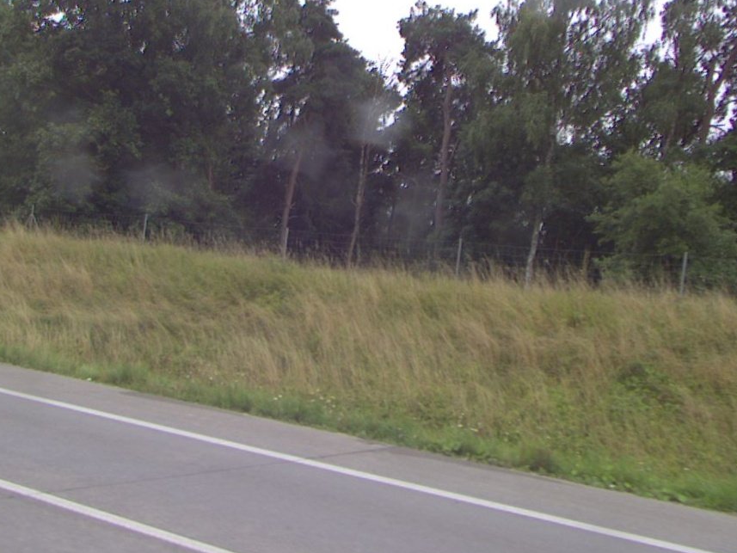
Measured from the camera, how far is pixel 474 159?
156ft

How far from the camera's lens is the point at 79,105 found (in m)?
38.5

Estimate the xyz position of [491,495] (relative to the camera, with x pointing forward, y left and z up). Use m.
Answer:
(9.14, -1.30, -2.26)

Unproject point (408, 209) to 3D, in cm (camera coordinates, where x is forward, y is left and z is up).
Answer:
(7184, -326, 533)

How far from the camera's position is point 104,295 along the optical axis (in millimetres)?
22975

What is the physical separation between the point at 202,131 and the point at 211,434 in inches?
1380

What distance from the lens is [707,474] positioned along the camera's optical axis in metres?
11.9

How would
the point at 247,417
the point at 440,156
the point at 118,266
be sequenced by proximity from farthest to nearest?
the point at 440,156
the point at 118,266
the point at 247,417

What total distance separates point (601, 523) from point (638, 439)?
693cm

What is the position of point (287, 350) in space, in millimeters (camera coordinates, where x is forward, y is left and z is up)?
(19102, 1850, -1623)

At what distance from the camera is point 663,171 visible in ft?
99.5

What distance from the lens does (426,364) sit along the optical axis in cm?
1806

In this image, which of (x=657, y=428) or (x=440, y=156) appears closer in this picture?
(x=657, y=428)

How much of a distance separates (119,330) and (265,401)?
813cm

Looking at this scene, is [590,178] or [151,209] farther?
[590,178]

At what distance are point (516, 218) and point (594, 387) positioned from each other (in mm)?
28957

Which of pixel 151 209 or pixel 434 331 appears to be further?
pixel 151 209

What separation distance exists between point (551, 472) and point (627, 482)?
3.25 feet

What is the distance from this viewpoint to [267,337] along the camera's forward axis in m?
20.0

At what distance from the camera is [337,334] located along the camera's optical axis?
1909cm

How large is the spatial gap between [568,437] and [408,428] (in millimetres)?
3189

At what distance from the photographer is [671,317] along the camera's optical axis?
1818 centimetres

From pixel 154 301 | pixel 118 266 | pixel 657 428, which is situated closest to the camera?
pixel 657 428
